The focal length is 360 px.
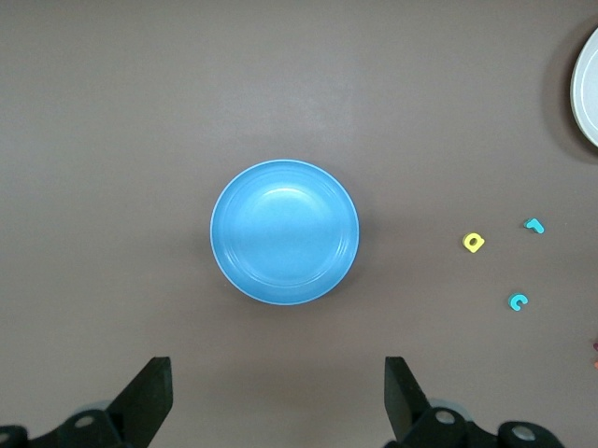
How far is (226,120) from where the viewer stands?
0.48m

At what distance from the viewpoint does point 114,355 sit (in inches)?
20.88

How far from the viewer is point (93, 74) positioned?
464 millimetres

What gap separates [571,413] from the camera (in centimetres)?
56.3

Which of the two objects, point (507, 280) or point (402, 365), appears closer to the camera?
point (402, 365)

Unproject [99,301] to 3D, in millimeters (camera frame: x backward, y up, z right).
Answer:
(-516, -106, -290)

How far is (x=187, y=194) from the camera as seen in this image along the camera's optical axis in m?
0.49

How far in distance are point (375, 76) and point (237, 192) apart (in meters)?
0.24

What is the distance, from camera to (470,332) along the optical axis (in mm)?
537

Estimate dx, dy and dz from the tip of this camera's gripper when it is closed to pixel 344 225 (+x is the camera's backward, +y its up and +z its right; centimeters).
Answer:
(-32.8, 6.6, 6.8)

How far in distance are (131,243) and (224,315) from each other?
165mm

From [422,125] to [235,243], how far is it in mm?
298

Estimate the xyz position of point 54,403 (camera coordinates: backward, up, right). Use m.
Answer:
(-0.541, -0.265, -0.373)

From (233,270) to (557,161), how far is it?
0.47 m

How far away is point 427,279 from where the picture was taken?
1.711 ft

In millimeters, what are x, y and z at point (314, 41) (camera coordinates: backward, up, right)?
(-464, 241, 16)

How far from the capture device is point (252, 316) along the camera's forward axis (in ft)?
1.72

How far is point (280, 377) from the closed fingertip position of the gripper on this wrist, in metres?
0.41

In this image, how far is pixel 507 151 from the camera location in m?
0.49

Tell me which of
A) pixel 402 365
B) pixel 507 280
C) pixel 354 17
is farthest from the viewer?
pixel 507 280

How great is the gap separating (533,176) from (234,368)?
0.51 meters

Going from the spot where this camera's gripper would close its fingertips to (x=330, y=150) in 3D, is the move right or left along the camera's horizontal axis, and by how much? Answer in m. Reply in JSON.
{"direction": "right", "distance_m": 0.049}

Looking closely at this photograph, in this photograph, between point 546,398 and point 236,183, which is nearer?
point 236,183

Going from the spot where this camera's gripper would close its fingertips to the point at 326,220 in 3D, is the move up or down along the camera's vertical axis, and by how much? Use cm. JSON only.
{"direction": "up", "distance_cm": 7.2}

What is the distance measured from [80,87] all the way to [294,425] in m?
0.57

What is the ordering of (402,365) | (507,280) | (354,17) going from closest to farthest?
1. (402,365)
2. (354,17)
3. (507,280)
